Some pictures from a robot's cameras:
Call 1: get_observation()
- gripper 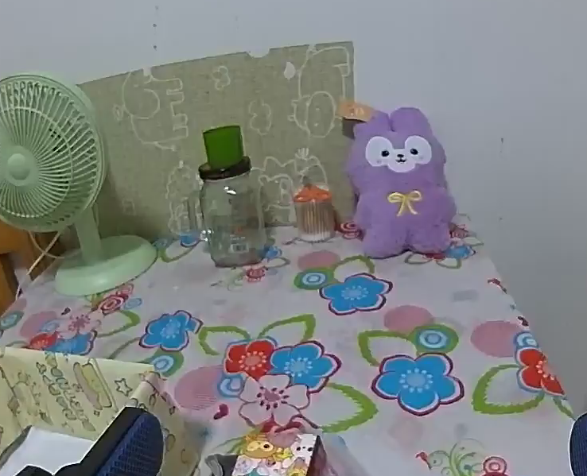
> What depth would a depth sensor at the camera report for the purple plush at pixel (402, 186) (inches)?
25.0 inches
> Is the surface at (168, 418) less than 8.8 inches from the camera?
no
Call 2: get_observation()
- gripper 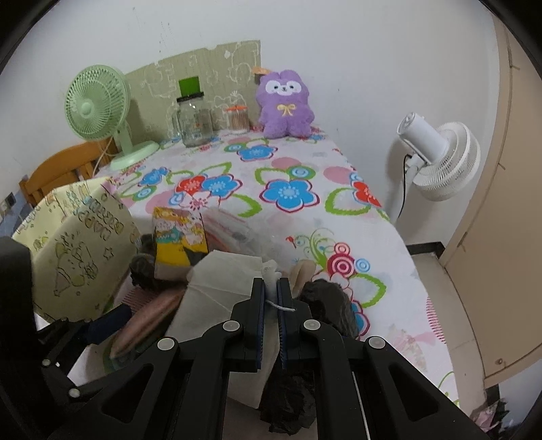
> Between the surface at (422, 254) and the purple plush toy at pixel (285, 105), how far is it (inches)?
47.1 inches
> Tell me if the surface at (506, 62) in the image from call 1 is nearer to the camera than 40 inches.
yes
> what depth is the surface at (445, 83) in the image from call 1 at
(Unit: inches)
27.3 inches
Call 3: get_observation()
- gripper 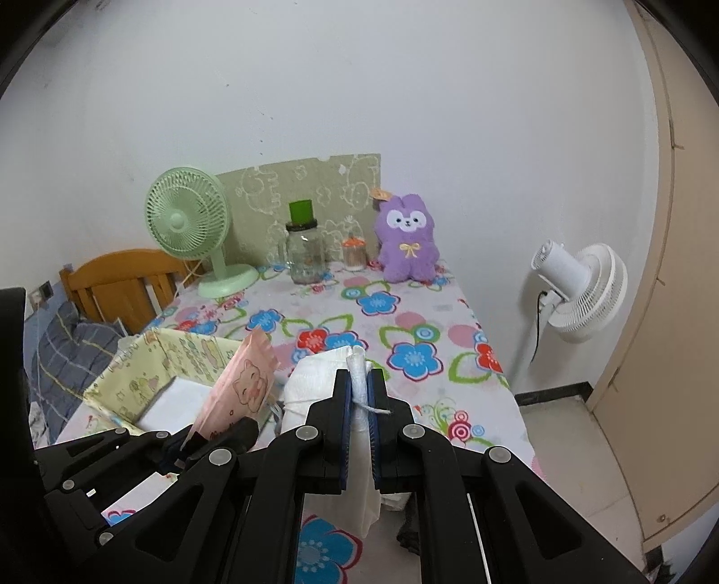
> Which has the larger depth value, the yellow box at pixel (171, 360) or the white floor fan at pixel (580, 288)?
the white floor fan
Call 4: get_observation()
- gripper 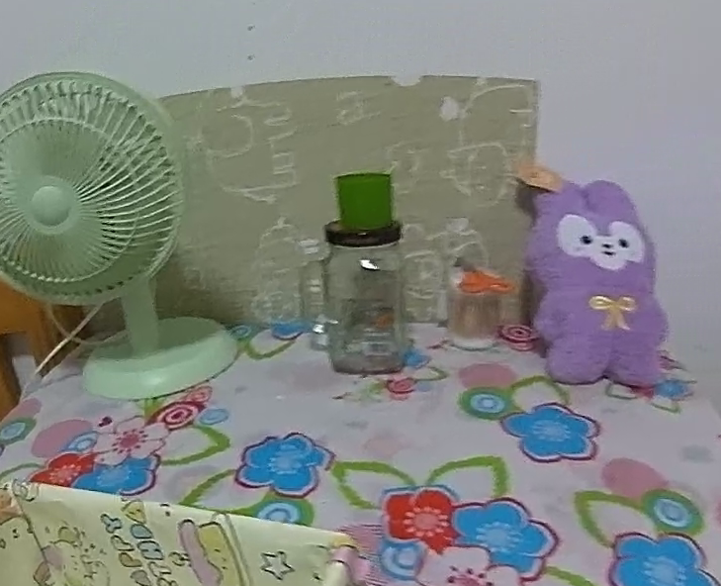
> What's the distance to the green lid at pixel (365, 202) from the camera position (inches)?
21.7 inches
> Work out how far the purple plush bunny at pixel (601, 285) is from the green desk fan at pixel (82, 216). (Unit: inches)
18.3 inches
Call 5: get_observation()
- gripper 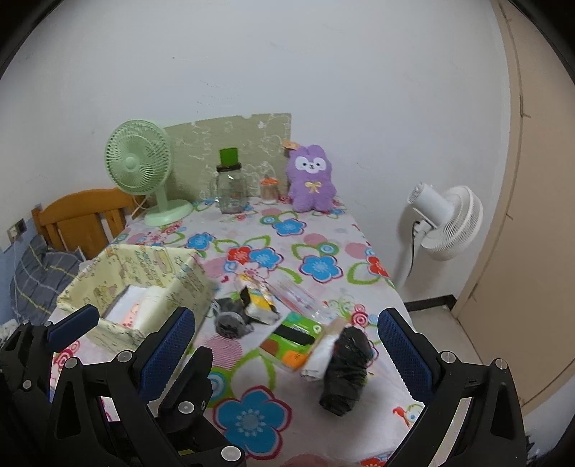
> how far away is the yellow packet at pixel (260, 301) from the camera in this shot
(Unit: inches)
11.0 inches
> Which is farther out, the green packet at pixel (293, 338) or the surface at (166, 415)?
the green packet at pixel (293, 338)
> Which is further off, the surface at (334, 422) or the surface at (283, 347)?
the surface at (283, 347)
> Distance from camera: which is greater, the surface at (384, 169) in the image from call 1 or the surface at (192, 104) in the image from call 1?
the surface at (192, 104) in the image from call 1
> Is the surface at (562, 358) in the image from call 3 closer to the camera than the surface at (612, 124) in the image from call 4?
no
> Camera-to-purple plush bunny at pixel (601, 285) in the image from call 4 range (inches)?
21.9 inches
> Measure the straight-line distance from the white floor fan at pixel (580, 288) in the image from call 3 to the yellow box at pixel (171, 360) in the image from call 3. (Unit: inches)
34.4 inches
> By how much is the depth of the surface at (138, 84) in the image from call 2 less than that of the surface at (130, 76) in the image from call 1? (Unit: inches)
11.3 inches
